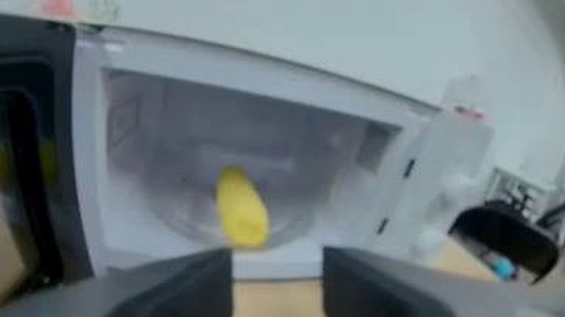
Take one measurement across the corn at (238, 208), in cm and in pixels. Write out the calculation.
True span ≈ 5.0 cm
Edges: (216, 212), (263, 204)
Span in the image = √((263 − 216)² + (212 − 204)²) = 48 px
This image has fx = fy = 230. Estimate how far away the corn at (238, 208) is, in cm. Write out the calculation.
Depth = focal length × true span ÷ span in the image = 230 × 5.0 ÷ 48 = 24.0 cm
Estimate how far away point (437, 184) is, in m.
0.215
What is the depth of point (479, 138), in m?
0.211
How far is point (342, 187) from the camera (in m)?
0.307
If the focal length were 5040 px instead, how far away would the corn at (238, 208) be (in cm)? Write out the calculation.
Depth = focal length × true span ÷ span in the image = 5040 × 5.0 ÷ 48 = 525.0 cm
